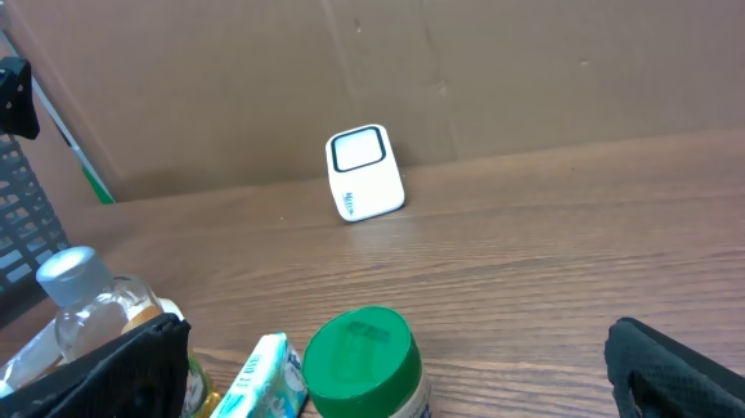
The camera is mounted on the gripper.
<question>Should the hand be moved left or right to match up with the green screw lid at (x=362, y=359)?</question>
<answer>left</answer>
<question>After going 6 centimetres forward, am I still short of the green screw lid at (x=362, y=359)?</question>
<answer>yes</answer>
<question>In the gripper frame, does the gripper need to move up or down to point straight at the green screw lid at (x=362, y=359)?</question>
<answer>down</answer>
